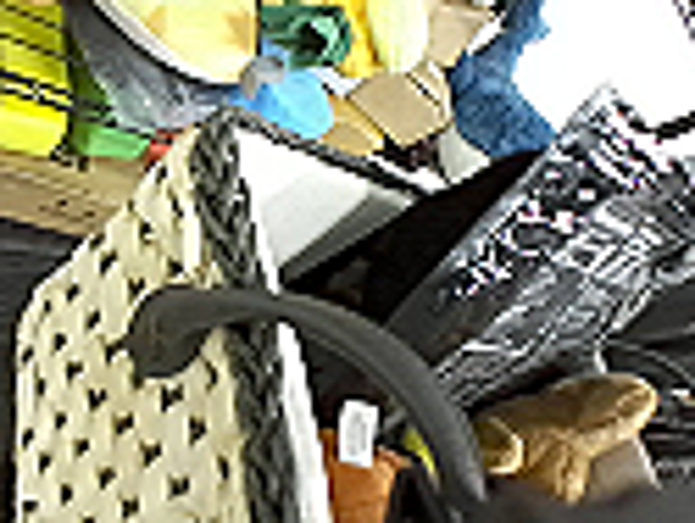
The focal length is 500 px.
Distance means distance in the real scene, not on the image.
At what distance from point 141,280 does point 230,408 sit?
7.1cm

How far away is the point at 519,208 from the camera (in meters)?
0.243

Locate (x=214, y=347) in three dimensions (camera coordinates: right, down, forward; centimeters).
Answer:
(-4.0, 2.6, 14.9)

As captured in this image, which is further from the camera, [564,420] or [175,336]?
[564,420]

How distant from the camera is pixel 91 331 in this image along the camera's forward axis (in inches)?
7.71

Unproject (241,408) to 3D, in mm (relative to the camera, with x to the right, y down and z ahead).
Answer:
(-30, 42, 139)

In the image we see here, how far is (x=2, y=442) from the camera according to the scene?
0.406 meters

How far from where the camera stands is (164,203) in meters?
0.186

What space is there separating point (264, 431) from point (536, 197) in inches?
6.83

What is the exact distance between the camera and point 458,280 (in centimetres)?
25.3

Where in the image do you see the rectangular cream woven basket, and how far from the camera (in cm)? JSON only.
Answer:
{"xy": [125, 403], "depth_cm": 17.1}

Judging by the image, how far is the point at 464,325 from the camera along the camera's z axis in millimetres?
259

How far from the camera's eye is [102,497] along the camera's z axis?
6.65 inches

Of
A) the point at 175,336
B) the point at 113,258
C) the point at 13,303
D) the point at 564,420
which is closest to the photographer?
the point at 175,336

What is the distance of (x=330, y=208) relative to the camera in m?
0.252

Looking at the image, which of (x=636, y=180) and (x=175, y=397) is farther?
(x=636, y=180)

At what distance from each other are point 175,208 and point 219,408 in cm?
7.7
